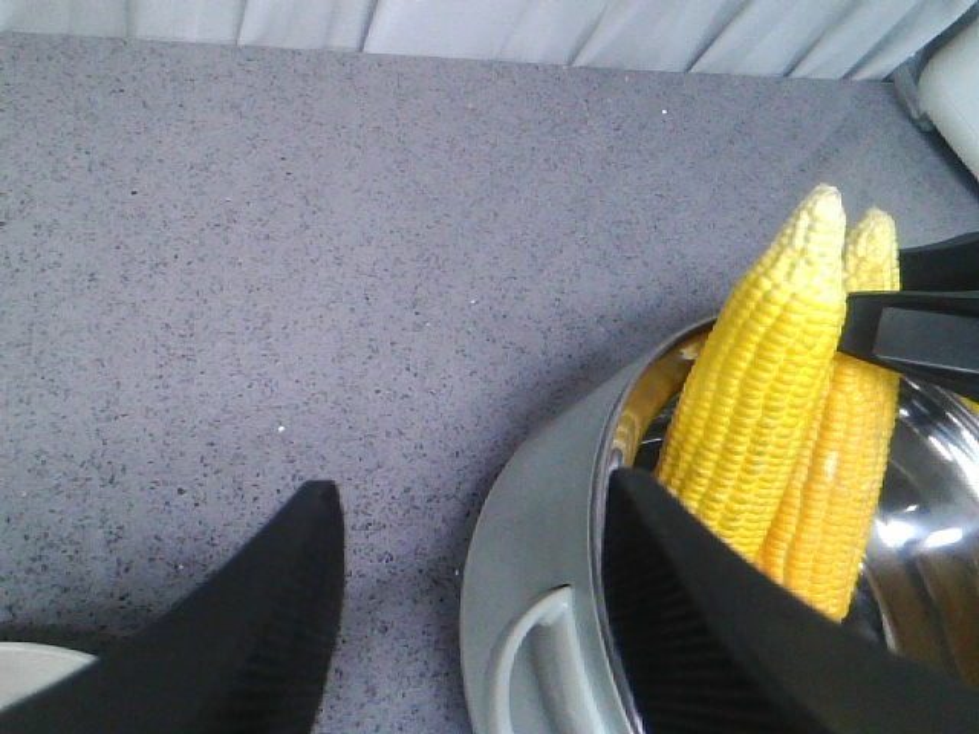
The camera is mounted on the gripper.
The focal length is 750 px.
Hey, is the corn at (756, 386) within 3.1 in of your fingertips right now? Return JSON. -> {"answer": false}
